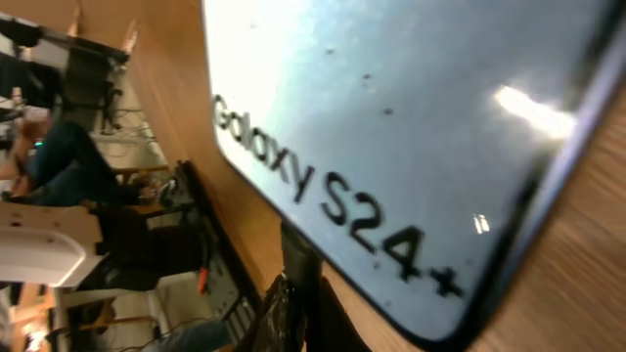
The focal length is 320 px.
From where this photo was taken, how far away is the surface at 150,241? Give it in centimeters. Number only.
35.0
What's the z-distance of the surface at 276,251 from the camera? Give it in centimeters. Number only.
37.1
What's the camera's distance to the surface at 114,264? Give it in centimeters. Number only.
31.2
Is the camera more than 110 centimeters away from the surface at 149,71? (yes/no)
no
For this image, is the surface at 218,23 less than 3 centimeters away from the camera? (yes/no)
no
